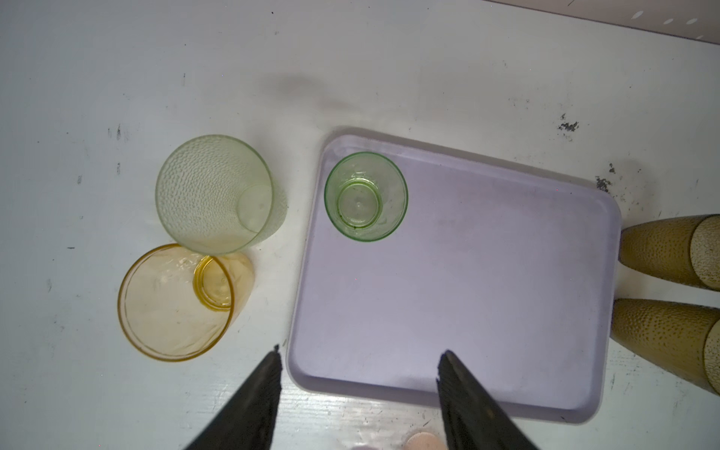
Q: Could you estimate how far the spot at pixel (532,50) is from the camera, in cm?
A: 32.9
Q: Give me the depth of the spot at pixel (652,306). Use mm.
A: 281
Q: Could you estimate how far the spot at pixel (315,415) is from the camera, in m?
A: 0.285
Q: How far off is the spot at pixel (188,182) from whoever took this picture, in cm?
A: 19.5
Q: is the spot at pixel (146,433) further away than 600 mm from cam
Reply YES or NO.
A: NO
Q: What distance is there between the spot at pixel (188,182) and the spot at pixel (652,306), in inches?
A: 18.9
